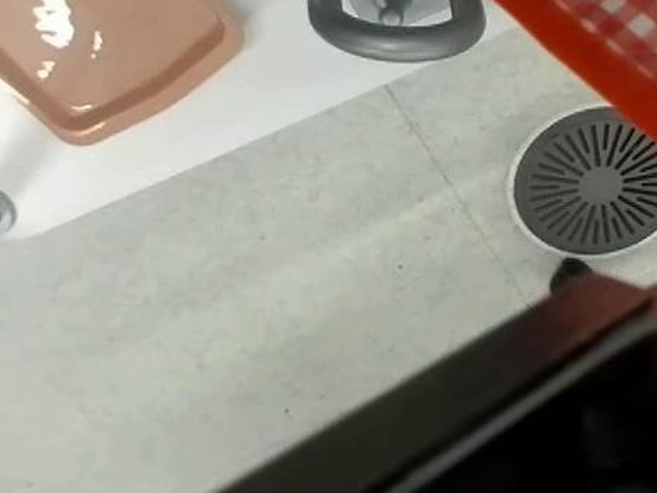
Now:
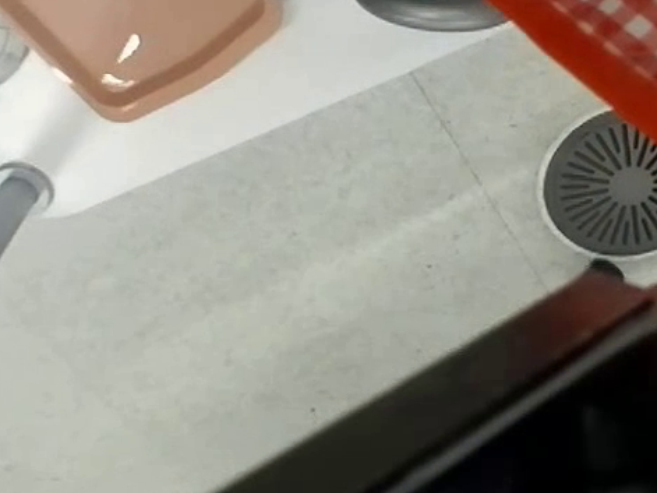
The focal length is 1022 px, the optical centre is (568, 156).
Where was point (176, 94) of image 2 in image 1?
[137, 116]
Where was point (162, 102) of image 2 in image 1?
[123, 125]
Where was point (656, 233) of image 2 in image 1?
[626, 232]
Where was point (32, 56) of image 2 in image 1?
out of view
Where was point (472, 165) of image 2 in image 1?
[442, 167]
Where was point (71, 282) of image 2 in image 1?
[40, 289]
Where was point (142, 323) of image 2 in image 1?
[113, 328]
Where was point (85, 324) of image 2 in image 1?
[55, 330]
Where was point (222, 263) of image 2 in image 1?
[192, 267]
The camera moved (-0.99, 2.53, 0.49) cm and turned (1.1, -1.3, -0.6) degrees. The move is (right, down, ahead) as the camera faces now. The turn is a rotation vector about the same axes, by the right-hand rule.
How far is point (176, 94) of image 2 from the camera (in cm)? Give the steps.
Match in image 1: (137, 116)
Lens distortion: small
With the camera's turn undone = (137, 116) rotated by (-1.1, 1.3, 0.6) degrees = (165, 132)
Shift in y = 132 - 94 = 38 px
Pixels from centre = 132 - 156 = -24 px
Depth = (focal length * move down - pixels from centre * move ahead) / shift = (1022 * 2.53 - (-24) * 0.49) / 38 = (2585.66 - (-11.76)) / 38 = 2597.42 / 38 = 68.4 cm
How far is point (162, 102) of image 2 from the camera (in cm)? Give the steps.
Match in image 1: (123, 125)
Lens distortion: small
With the camera's turn undone = (123, 125) rotated by (-1.1, 1.3, 0.6) degrees = (151, 140)
Shift in y = 140 - 102 = 38 px
Pixels from centre = 140 - 156 = -16 px
Depth = (focal length * move down - pixels from centre * move ahead) / shift = (1022 * 2.53 - (-16) * 0.49) / 38 = (2585.66 - (-7.84)) / 38 = 2593.5 / 38 = 68.2 cm
